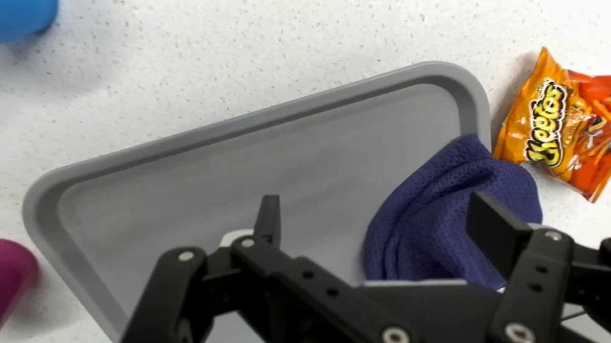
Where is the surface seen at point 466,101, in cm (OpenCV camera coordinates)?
(13.5, -5.7, 29.8)

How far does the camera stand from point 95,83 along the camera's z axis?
10.75 inches

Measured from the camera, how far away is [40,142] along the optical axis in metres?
0.288

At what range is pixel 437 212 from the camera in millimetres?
290

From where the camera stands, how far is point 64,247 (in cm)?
32.1

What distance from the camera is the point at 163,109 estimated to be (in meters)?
0.287

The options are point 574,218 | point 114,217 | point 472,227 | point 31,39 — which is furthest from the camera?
point 574,218

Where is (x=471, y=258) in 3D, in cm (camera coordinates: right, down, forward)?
(13.3, 7.4, 28.4)

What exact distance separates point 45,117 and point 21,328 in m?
0.247

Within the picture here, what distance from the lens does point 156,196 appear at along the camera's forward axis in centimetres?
31.7

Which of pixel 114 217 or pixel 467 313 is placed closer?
pixel 467 313

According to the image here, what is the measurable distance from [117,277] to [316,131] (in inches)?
9.84

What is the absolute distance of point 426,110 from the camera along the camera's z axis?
0.308m

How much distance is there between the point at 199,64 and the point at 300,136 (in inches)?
3.95

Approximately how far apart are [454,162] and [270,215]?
0.781ft

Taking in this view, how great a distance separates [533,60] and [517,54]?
1.8 cm

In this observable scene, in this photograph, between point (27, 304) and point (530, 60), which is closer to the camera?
point (530, 60)

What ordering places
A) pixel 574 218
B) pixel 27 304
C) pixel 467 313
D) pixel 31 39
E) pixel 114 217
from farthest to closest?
pixel 574 218
pixel 27 304
pixel 114 217
pixel 31 39
pixel 467 313

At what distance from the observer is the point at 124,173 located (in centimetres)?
30.5

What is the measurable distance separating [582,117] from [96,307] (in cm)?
46.9

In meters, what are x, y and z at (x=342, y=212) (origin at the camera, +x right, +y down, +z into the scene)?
(0.033, 0.044, 0.344)

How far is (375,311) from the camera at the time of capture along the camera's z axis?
0.248ft

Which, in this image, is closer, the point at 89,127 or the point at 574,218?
the point at 89,127
